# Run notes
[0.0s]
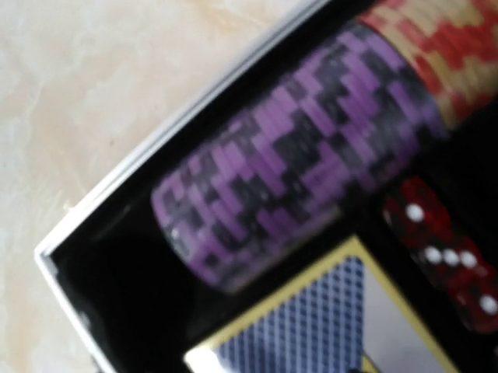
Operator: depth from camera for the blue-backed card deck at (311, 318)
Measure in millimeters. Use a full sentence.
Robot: In camera coordinates, the blue-backed card deck at (311, 318) has a depth of 106 mm.
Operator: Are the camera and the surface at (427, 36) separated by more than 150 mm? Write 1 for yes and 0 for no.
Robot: 0
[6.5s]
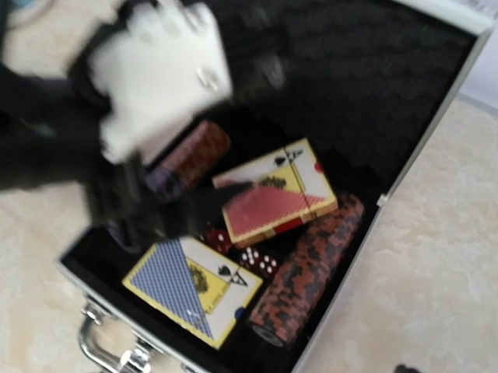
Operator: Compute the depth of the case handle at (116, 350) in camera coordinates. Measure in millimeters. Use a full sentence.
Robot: Looking through the camera, the case handle at (116, 350) is about 290 mm away.
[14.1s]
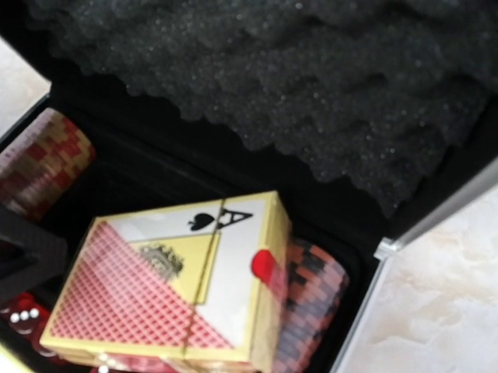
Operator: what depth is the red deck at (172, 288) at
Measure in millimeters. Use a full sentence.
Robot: In this image, the depth of the red deck at (172, 288) is roughly 134 mm.
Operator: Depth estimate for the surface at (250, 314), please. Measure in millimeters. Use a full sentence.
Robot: From the viewpoint of this photo, the surface at (250, 314) is 116 mm away.
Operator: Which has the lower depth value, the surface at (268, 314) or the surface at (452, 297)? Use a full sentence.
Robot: Depth-wise, of the surface at (268, 314) and the surface at (452, 297), the nearer is the surface at (268, 314).
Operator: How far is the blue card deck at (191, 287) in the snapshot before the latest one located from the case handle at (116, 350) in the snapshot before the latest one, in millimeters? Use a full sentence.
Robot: Taking depth into account, the blue card deck at (191, 287) in the snapshot before the latest one and the case handle at (116, 350) in the snapshot before the latest one are 78 mm apart.
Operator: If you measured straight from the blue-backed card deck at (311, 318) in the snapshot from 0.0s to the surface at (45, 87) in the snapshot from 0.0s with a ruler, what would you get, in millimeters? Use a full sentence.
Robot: The blue-backed card deck at (311, 318) in the snapshot from 0.0s and the surface at (45, 87) in the snapshot from 0.0s sit about 146 mm from each other.
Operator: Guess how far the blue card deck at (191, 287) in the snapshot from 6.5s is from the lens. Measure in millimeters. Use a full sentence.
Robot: Along the camera's viewing axis, the blue card deck at (191, 287) in the snapshot from 6.5s is 300 mm out.
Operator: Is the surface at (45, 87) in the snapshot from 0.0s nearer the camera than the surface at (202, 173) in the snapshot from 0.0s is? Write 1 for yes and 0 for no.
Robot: 0
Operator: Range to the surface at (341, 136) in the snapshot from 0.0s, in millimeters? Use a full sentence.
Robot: In camera coordinates, the surface at (341, 136) in the snapshot from 0.0s has a depth of 86 mm.
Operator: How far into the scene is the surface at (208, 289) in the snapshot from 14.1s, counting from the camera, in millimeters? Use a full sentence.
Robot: The distance between the camera and the surface at (208, 289) in the snapshot from 14.1s comes out to 128 mm.
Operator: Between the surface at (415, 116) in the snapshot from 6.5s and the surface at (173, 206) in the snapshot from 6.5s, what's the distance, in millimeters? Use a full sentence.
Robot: The distance of the surface at (415, 116) in the snapshot from 6.5s from the surface at (173, 206) in the snapshot from 6.5s is about 174 mm.
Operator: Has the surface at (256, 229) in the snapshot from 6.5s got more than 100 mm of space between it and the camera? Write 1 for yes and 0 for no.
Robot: 1
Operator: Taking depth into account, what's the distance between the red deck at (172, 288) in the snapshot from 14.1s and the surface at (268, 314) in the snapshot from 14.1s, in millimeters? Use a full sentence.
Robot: As the crow flies, the red deck at (172, 288) in the snapshot from 14.1s to the surface at (268, 314) in the snapshot from 14.1s is 35 mm.
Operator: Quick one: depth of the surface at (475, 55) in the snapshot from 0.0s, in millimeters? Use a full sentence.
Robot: The surface at (475, 55) in the snapshot from 0.0s sits 79 mm from the camera.
